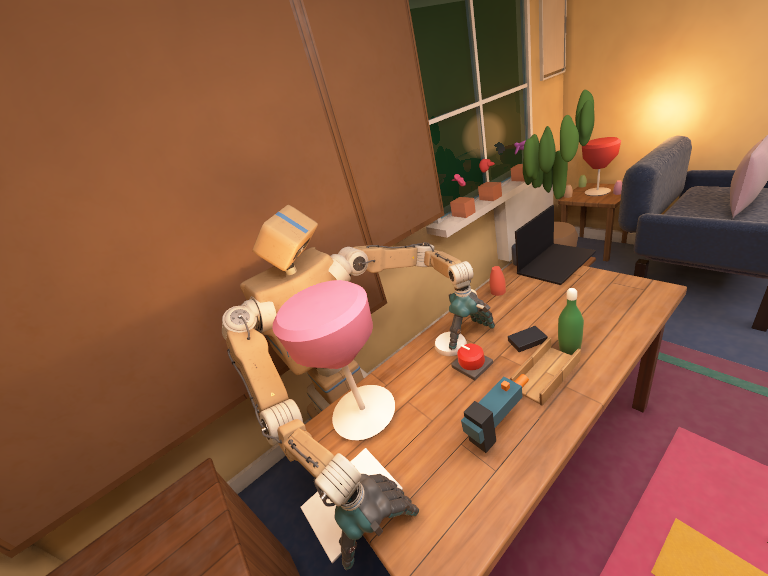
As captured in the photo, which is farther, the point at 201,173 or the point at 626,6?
the point at 626,6

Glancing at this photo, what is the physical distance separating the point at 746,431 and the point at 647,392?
39.2 centimetres

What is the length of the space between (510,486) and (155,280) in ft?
4.228

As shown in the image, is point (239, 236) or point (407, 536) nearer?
point (407, 536)

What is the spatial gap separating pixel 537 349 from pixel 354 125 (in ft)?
3.899

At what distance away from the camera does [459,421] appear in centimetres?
105.0

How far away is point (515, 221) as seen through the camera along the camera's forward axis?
267.8cm

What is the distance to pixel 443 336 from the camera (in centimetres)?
137.1

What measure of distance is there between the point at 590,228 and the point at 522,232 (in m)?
2.062

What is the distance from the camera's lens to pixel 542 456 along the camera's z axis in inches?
35.34

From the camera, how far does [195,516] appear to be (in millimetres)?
998

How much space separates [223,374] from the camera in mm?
1399

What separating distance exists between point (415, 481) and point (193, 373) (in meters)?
0.959

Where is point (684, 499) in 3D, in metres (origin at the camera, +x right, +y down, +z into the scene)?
(1.190, 0.838, 1.309)

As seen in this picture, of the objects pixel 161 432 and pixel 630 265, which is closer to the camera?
pixel 161 432

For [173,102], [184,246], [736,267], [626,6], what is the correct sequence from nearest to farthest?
[173,102] < [184,246] < [736,267] < [626,6]

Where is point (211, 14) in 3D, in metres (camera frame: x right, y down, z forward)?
(-0.555, -0.880, 1.064)

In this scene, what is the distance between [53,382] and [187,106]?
993 millimetres

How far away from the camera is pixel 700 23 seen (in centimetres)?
205.5

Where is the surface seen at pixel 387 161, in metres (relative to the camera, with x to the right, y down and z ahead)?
(0.017, -0.620, 1.621)

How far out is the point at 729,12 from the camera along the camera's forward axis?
195.2 centimetres

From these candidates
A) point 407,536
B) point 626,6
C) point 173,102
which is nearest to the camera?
point 407,536

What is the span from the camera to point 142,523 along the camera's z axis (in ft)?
3.355
